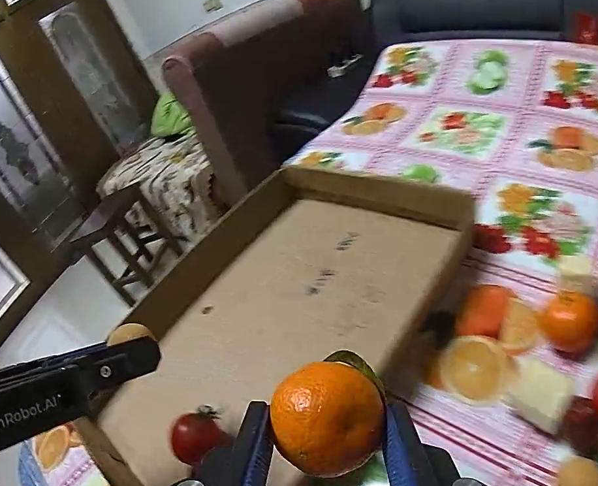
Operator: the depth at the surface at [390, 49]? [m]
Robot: Somewhere near 0.568 meters.
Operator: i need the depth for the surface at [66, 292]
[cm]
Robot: Roughly 248.5 centimeters.
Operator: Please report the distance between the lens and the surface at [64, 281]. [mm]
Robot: That's 2642 millimeters.
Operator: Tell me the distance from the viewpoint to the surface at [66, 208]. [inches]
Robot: Depth: 109.6 inches.
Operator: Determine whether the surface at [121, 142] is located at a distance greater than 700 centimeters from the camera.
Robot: nope
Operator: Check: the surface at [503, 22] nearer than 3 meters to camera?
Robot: yep
